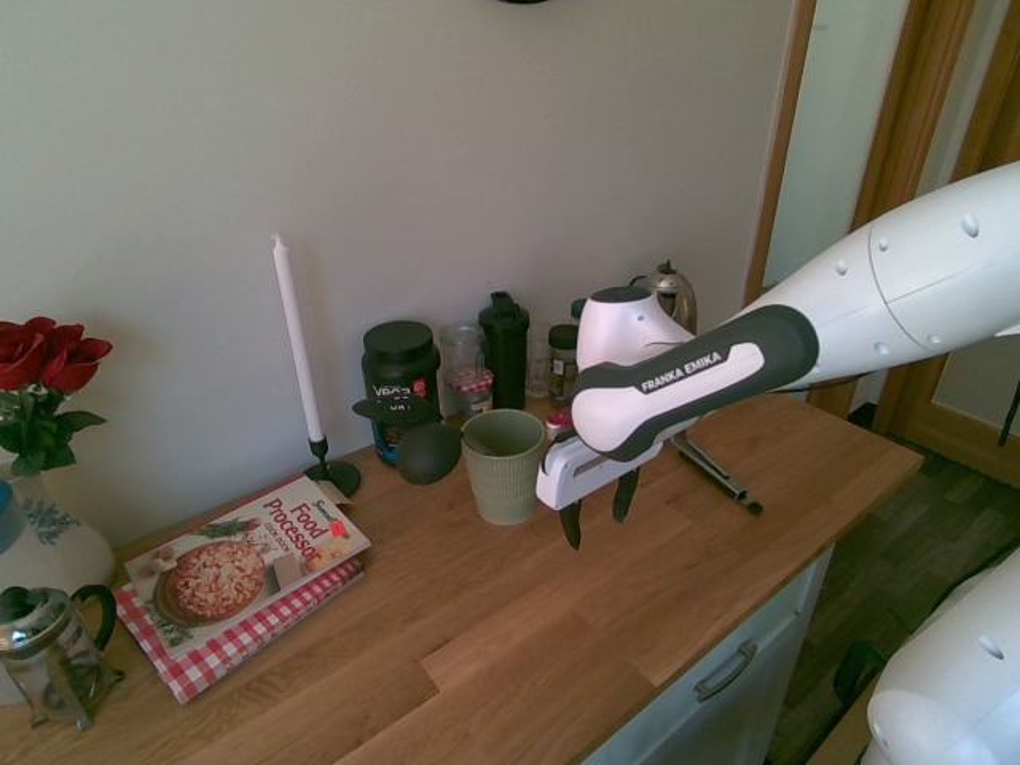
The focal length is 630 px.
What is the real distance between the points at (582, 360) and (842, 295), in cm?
30.9
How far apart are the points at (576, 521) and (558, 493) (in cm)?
8.1
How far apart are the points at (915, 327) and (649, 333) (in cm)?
26.9
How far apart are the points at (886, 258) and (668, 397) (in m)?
0.194
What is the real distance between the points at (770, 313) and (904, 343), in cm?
9.2
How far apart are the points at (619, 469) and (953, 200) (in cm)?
48.5
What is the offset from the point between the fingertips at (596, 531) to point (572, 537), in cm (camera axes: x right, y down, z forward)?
-3.7, -0.1, -4.1
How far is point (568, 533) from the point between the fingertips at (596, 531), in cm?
5.6
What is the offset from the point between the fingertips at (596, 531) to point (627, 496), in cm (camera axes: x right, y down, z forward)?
4.0, -5.0, -0.9
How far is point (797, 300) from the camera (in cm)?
47.3
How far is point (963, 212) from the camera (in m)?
0.397
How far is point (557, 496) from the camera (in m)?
0.748
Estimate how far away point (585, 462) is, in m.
0.762
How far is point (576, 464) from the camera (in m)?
0.747
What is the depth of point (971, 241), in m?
0.391
